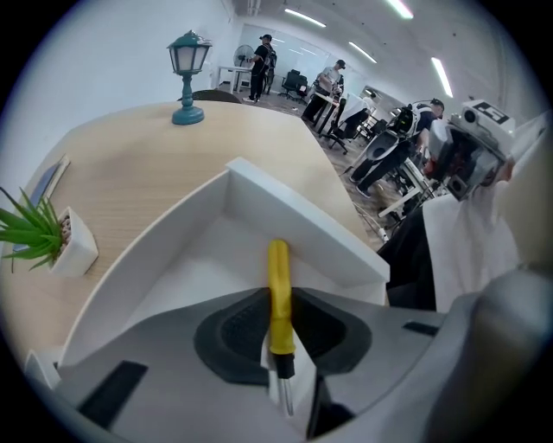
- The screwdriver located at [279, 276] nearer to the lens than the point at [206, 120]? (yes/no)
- yes
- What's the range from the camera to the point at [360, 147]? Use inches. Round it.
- approx. 112 inches
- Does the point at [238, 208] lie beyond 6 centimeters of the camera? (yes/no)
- yes
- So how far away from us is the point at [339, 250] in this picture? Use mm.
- approx. 106 millimeters
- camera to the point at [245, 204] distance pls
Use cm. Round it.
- approx. 12 centimeters
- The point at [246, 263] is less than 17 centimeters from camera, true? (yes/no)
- yes
